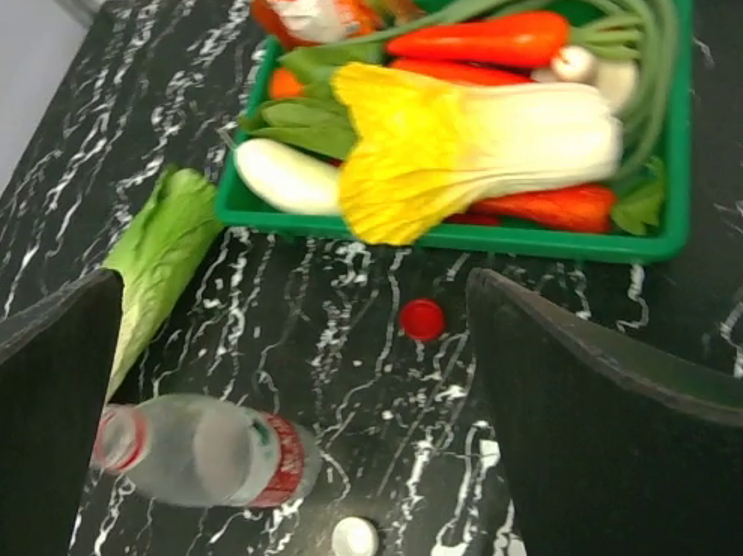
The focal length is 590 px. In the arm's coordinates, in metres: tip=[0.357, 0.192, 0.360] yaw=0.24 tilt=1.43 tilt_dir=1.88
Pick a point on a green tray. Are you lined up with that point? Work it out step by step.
Green tray: pixel (239, 206)
Going straight down, the gripper lands at: (503, 462)
Error right in the image ≈ -0.192 m
Error up in the image ≈ 0.228 m
Image right, in the arm's axes = (cos(yaw), sin(yaw)) = (cos(0.24), sin(0.24)) = (0.971, 0.238)
Image up, in the arm's axes = (-sin(yaw), cos(yaw)) = (-0.238, 0.971)
Move = error right * image right + error up * image up = -0.192 * (0.971, 0.238) + 0.228 * (-0.238, 0.971) = (-0.241, 0.176) m
Target = tip + move = (0.357, 0.192) + (-0.241, 0.176) = (0.116, 0.368) m
Length of the move = sqrt((-0.241)^2 + 0.176^2) = 0.298 m
Lined up (within 0.02 m)? 0.298 >= 0.02, so no
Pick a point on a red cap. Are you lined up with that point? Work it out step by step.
Red cap: pixel (423, 319)
Going straight down, the gripper lands at: (503, 462)
Error right in the image ≈ -0.043 m
Error up in the image ≈ 0.109 m
Image right, in the arm's axes = (cos(yaw), sin(yaw)) = (cos(0.24), sin(0.24)) = (0.971, 0.238)
Image up, in the arm's axes = (-sin(yaw), cos(yaw)) = (-0.238, 0.971)
Move = error right * image right + error up * image up = -0.043 * (0.971, 0.238) + 0.109 * (-0.238, 0.971) = (-0.068, 0.096) m
Target = tip + move = (0.357, 0.192) + (-0.068, 0.096) = (0.289, 0.288) m
Length of the move = sqrt((-0.068)^2 + 0.096^2) = 0.118 m
Lined up (within 0.02 m)? 0.118 >= 0.02, so no
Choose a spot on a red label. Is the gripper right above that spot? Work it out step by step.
Red label: pixel (286, 480)
Going straight down, the gripper lands at: (503, 462)
Error right in the image ≈ -0.138 m
Error up in the image ≈ -0.010 m
Image right, in the arm's axes = (cos(yaw), sin(yaw)) = (cos(0.24), sin(0.24)) = (0.971, 0.238)
Image up, in the arm's axes = (-sin(yaw), cos(yaw)) = (-0.238, 0.971)
Move = error right * image right + error up * image up = -0.138 * (0.971, 0.238) + (-0.010) * (-0.238, 0.971) = (-0.132, -0.043) m
Target = tip + move = (0.357, 0.192) + (-0.132, -0.043) = (0.225, 0.149) m
Length of the move = sqrt((-0.132)^2 + (-0.043)^2) = 0.139 m
Lined up (within 0.02 m)? 0.139 >= 0.02, so no
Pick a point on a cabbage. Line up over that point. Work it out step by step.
Cabbage: pixel (169, 236)
Going straight down, the gripper lands at: (503, 462)
Error right in the image ≈ -0.256 m
Error up in the image ≈ 0.202 m
Image right, in the arm's axes = (cos(yaw), sin(yaw)) = (cos(0.24), sin(0.24)) = (0.971, 0.238)
Image up, in the arm's axes = (-sin(yaw), cos(yaw)) = (-0.238, 0.971)
Move = error right * image right + error up * image up = -0.256 * (0.971, 0.238) + 0.202 * (-0.238, 0.971) = (-0.297, 0.135) m
Target = tip + move = (0.357, 0.192) + (-0.297, 0.135) = (0.060, 0.327) m
Length of the move = sqrt((-0.297)^2 + 0.135^2) = 0.326 m
Lined up before the move (within 0.02 m)? 0.326 >= 0.02, so no
